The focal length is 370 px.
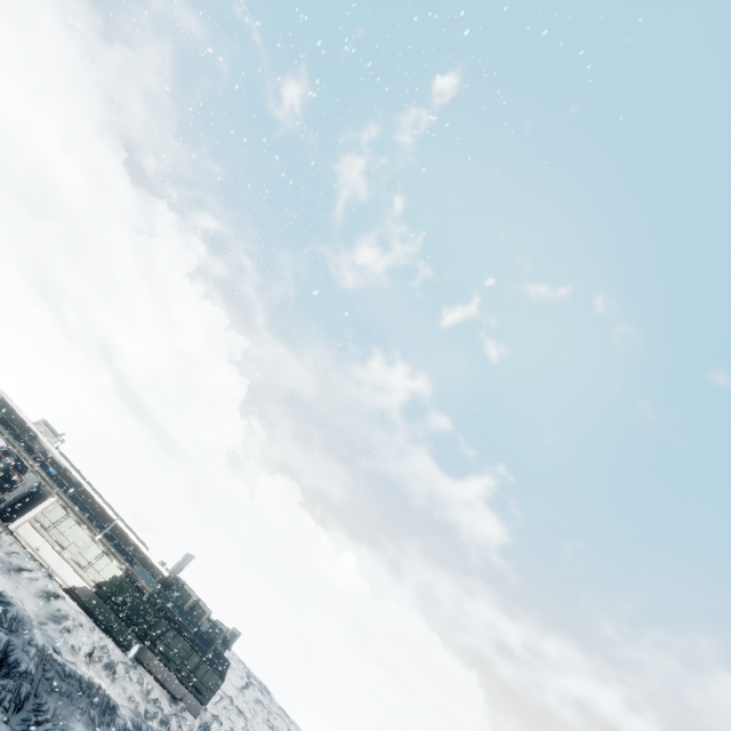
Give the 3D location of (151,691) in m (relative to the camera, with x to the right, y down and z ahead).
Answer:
(-14.04, 21.38, 23.97)

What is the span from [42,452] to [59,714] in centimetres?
2176

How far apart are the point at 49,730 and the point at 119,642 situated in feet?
57.9

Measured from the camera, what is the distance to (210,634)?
30.0 meters

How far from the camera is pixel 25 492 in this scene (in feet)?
80.1

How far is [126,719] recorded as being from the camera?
14234mm

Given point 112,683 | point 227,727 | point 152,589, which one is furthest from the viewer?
point 227,727

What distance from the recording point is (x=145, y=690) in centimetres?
2242

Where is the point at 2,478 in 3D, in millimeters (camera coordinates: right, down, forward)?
(-29874, 9268, 30109)

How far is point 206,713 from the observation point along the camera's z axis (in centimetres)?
2847

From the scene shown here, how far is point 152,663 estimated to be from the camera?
25.4m

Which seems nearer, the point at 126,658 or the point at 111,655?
the point at 111,655

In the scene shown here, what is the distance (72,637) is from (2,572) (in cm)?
510

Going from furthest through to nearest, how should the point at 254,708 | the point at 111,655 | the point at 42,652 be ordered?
the point at 254,708
the point at 111,655
the point at 42,652

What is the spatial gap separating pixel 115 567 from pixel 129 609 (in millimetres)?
3046

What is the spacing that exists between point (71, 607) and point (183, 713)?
10.9 metres

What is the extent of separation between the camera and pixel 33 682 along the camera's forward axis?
38.0ft

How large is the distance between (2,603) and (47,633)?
30.0 feet

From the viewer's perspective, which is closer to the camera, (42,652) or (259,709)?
(42,652)

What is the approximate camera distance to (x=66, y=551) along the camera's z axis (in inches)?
973

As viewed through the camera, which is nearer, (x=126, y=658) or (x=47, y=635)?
(x=47, y=635)

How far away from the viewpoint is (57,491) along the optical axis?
25.8 metres

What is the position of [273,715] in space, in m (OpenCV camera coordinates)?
(-11.45, 43.61, 45.53)
